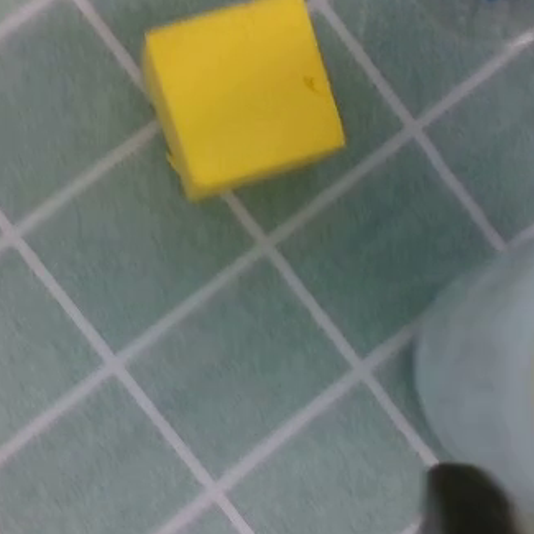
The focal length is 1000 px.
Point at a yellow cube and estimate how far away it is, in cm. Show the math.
Position in the image: (237, 82)
Edges: (215, 11), (267, 174)
Span in the image = √((267 - 215)² + (174 - 11)²) = 171 px
True span ≈ 3.9 cm
Distance from the camera = focal length · true span / span in the image = 1000 · 3.9 / 171 = 22.8 cm
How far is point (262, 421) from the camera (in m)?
0.256
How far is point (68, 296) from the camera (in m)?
0.254
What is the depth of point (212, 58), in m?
0.225
